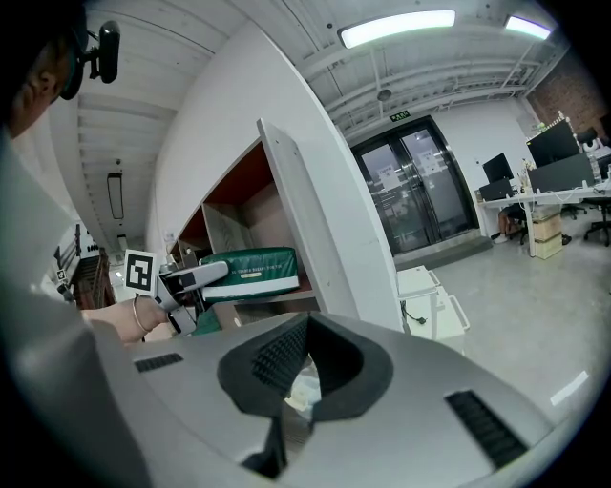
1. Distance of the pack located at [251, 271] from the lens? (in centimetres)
Roughly 21.4 centimetres.
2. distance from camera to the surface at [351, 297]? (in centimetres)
29.7 centimetres, roughly.
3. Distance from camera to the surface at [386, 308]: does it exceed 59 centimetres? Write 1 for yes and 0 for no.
0
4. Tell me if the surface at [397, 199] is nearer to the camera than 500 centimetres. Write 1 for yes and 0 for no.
1
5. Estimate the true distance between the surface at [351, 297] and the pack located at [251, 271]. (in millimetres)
Looks like 215 millimetres.
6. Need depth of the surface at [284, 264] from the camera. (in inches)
Approximately 9.2 inches.
